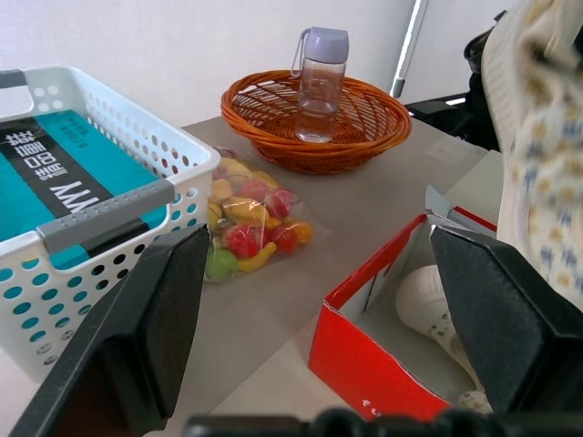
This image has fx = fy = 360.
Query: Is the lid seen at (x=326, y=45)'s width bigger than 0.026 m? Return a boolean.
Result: True
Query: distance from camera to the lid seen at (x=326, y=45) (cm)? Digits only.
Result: 41.8
